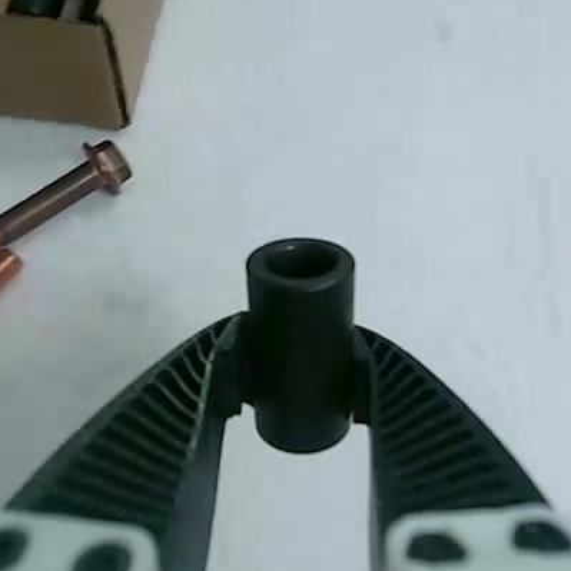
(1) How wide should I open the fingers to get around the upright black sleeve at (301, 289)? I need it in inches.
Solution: 0.9 inches wide.
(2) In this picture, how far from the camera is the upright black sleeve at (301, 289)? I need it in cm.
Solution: Depth: 11.6 centimetres.
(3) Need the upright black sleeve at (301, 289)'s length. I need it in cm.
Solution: close to 4.4 centimetres
